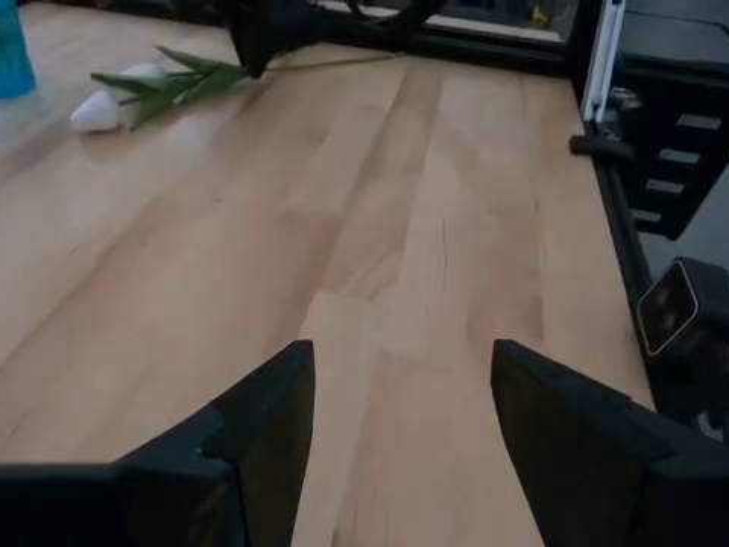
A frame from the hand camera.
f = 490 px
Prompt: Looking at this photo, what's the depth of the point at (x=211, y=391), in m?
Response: 0.251

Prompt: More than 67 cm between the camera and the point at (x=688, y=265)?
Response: No.

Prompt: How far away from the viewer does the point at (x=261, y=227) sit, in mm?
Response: 351

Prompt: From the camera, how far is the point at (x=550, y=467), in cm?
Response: 8.0

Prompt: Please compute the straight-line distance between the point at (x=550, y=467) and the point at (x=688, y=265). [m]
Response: 0.241

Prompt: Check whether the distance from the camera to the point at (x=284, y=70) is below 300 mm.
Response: No.

